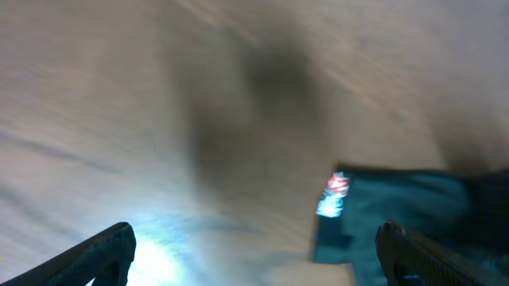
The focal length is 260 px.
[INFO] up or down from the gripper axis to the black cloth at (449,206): Down
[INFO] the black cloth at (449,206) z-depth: 12 inches
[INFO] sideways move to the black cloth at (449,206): Right: 9 inches
